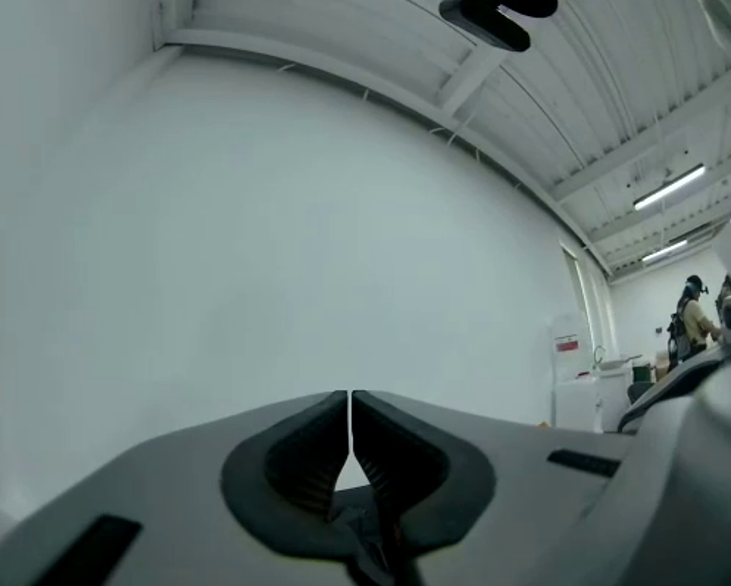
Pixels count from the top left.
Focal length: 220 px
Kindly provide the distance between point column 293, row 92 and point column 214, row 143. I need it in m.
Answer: 0.630
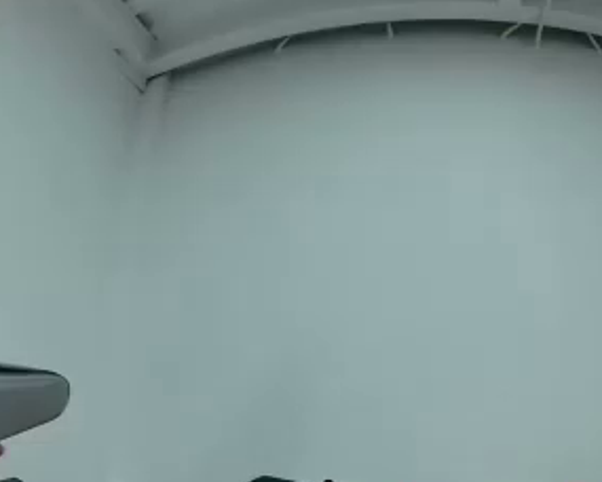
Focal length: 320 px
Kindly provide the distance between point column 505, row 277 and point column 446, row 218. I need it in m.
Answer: 0.286
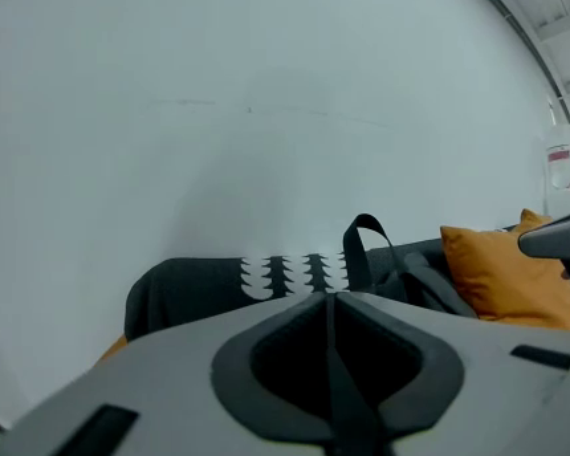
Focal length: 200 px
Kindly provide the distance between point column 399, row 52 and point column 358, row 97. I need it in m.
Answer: 0.250
